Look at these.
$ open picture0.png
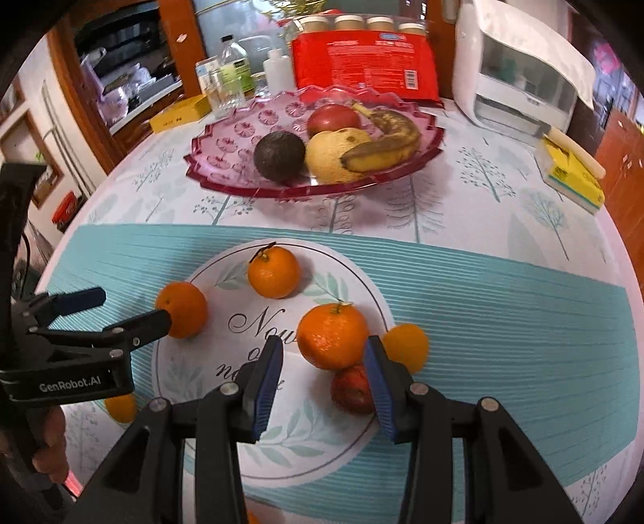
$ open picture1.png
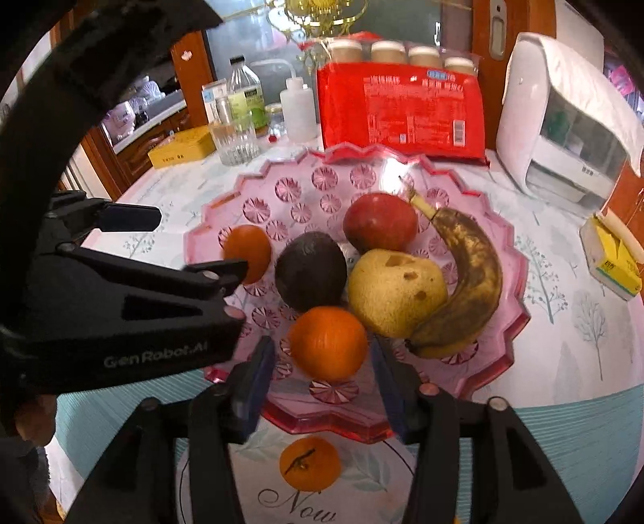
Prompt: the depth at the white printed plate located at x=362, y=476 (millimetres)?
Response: 132

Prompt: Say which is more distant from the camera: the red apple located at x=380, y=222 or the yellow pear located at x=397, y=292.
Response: red apple

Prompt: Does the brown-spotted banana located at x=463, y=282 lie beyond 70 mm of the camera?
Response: yes

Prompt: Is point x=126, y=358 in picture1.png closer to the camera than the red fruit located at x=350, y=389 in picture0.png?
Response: yes

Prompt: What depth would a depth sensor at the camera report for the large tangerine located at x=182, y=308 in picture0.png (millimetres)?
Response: 159

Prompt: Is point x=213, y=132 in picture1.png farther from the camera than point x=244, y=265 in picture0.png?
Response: yes

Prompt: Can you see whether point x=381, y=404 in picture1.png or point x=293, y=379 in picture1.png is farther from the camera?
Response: point x=293, y=379 in picture1.png

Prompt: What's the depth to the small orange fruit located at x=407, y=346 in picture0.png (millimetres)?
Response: 138

